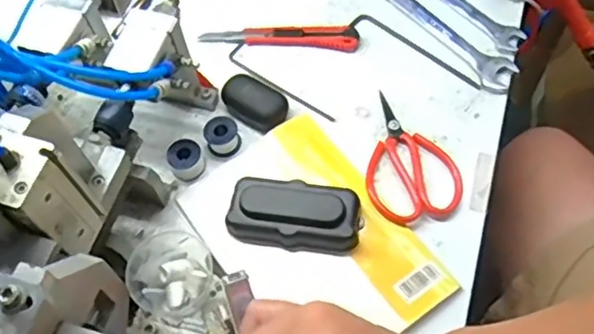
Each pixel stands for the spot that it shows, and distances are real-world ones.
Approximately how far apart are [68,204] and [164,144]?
20.1cm

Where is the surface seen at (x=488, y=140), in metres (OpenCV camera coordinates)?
(0.168, -0.024, 0.556)

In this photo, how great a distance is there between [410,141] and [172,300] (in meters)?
0.242

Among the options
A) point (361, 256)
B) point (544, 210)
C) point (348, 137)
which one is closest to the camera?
point (361, 256)

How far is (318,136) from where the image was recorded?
1.844ft

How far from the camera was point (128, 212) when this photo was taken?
541 mm

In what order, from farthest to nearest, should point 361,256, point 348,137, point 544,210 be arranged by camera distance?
point 544,210, point 348,137, point 361,256

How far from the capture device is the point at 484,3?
2.049 feet

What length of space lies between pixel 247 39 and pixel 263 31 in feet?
0.057

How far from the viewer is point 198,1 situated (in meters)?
0.649

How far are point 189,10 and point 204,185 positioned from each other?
203mm

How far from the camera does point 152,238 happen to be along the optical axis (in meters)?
0.530

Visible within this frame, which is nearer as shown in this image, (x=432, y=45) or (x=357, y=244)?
(x=357, y=244)

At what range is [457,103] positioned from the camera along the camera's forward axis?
1.887 ft

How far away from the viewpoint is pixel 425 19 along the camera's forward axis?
24.46 inches

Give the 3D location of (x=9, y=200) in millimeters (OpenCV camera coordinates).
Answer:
(-156, 18, 344)

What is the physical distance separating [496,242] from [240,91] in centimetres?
30.6

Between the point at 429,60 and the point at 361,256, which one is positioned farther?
the point at 429,60

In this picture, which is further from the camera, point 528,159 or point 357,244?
point 528,159

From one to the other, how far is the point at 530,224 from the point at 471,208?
5.80 inches

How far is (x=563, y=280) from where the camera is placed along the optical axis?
0.618 meters

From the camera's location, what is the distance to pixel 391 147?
55.6 cm

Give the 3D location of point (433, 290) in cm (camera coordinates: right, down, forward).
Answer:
(10.6, 9.5, 48.8)
